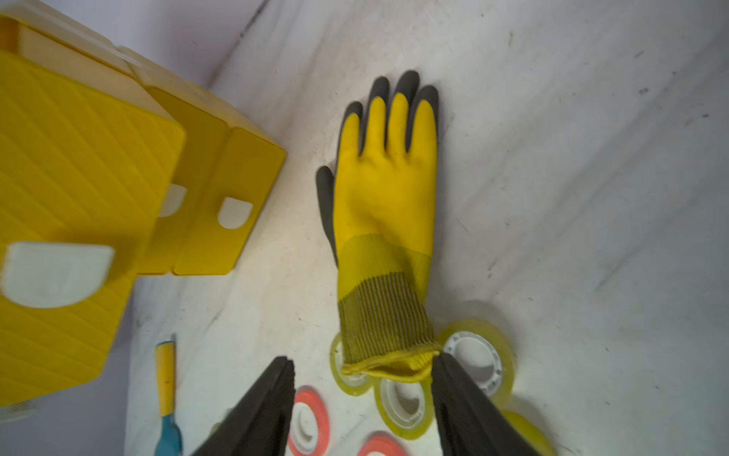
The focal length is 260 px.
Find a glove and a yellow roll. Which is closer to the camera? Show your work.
Glove: pixel (378, 201), depth ~ 20.3 cm
Yellow roll: pixel (472, 331), depth ~ 16.3 cm
Depths: 16.3 < 20.3
Closer: yellow roll
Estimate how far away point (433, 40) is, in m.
0.234
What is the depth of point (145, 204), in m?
0.150
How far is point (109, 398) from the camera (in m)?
0.572
